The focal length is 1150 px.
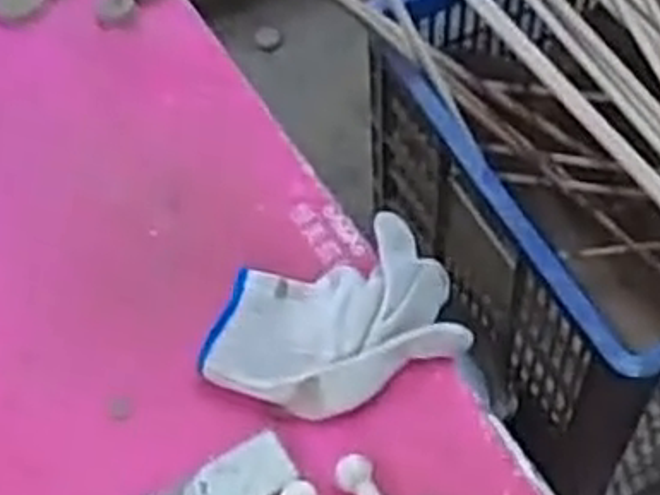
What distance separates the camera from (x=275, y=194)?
2.329ft

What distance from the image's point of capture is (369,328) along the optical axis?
63.3cm

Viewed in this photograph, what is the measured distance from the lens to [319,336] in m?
0.637

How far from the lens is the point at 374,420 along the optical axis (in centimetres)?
62.6

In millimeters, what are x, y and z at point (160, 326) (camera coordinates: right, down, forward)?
(-95, 44, 672)

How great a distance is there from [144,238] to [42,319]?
7.4cm

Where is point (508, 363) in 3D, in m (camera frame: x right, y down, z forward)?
(0.181, 0.119, 1.163)

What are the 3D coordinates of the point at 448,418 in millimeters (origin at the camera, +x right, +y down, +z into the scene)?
(65, 94, 631)

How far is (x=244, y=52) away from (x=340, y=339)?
1.024 metres

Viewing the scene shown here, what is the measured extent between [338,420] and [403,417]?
35mm

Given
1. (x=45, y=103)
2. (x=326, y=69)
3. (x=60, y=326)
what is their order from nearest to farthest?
(x=60, y=326)
(x=45, y=103)
(x=326, y=69)

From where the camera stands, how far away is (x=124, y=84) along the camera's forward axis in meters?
0.748

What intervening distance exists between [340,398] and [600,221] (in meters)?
0.739

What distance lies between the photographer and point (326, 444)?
62.4 centimetres

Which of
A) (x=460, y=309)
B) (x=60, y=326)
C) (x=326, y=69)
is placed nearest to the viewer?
(x=60, y=326)

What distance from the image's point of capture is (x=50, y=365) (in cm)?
66.0

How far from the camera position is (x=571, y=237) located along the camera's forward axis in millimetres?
1323

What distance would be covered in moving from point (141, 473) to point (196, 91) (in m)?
0.249

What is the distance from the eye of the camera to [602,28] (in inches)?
43.66

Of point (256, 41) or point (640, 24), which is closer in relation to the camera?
point (640, 24)

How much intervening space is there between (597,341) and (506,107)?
1.312 ft

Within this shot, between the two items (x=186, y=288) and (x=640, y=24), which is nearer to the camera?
(x=186, y=288)

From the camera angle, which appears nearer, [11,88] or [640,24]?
[11,88]
